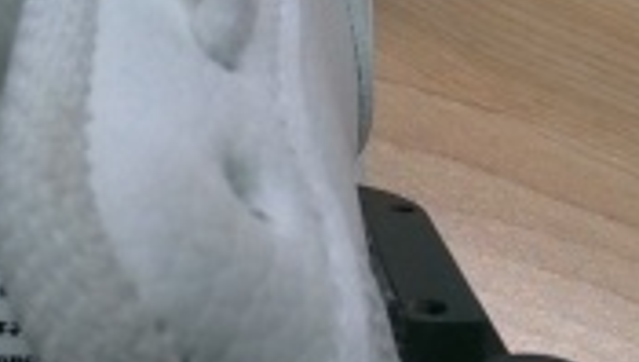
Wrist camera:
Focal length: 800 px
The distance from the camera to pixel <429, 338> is 0.079 metres.
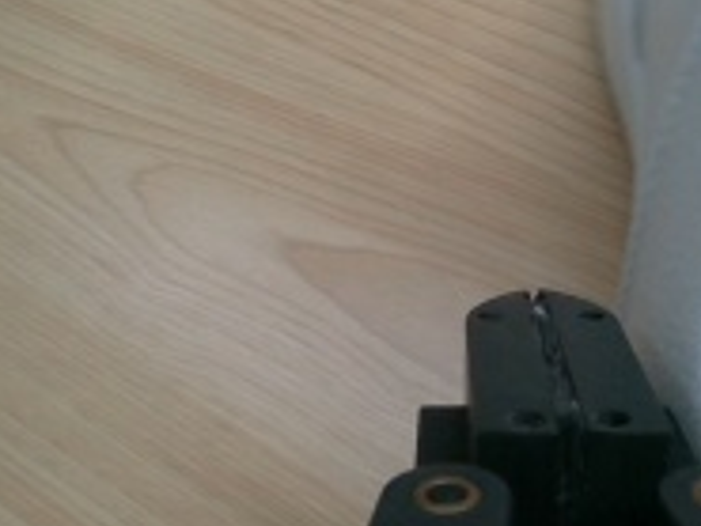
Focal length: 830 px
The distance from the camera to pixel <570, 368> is 0.086 metres.
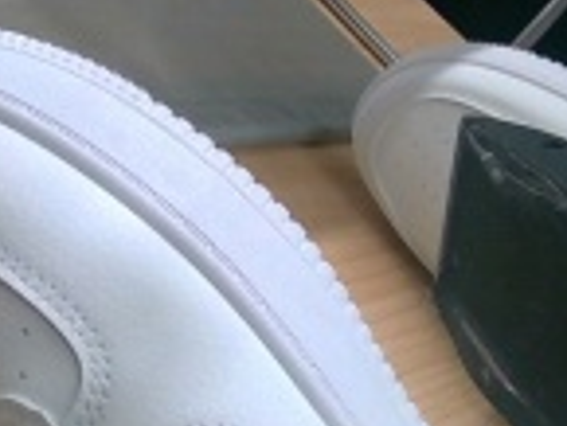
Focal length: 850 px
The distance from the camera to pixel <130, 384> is 0.150 metres.
